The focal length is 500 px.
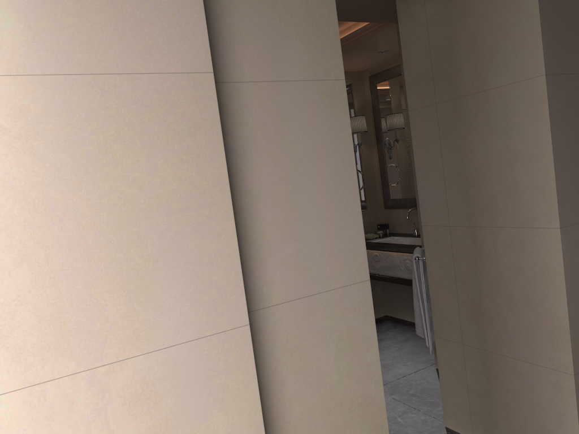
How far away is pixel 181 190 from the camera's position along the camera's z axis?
1.19m

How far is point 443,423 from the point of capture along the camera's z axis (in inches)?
114

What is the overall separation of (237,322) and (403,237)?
3.63 m

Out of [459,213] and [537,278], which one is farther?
[459,213]

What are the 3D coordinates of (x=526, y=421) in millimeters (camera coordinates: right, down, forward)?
(1123, 973, 2379)

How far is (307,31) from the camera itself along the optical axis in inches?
58.6

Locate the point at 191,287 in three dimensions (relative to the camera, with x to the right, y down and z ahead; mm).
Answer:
(-234, 168, 1198)

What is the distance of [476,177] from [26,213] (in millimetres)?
2005

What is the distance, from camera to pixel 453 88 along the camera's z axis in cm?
245

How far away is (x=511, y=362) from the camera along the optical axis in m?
2.40

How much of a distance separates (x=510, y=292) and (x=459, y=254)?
324mm

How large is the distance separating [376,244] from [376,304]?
3.21 ft

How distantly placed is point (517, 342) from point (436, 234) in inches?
26.2

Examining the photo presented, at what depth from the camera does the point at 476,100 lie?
2.34 metres

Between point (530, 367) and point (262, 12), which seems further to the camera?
point (530, 367)

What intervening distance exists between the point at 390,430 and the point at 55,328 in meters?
2.36

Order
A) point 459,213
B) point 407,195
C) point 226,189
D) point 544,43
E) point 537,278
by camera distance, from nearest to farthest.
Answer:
point 226,189, point 544,43, point 537,278, point 459,213, point 407,195

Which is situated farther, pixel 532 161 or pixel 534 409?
pixel 534 409

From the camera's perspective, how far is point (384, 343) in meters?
4.34

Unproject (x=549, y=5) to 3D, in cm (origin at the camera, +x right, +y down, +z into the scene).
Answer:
(106, -86, 205)

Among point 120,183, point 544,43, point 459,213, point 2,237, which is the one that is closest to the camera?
point 2,237

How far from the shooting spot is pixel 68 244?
3.50 ft

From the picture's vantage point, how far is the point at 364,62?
464 cm
